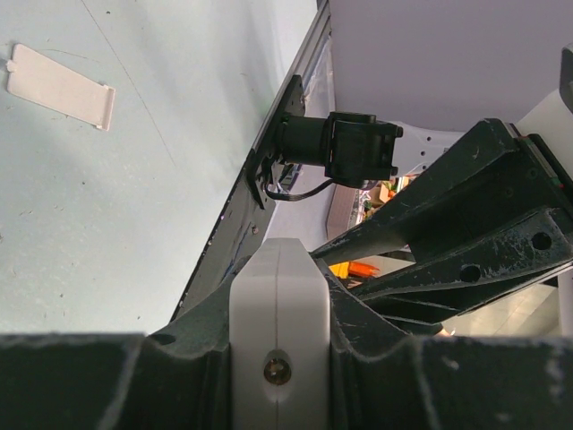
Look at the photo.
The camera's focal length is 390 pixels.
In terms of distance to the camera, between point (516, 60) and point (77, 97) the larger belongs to point (516, 60).
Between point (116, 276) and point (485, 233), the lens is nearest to point (485, 233).
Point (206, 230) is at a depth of 38.1 centimeters.
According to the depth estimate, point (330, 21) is 69.8 centimeters from the camera.
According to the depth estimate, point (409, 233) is 21.5 centimeters from the camera.
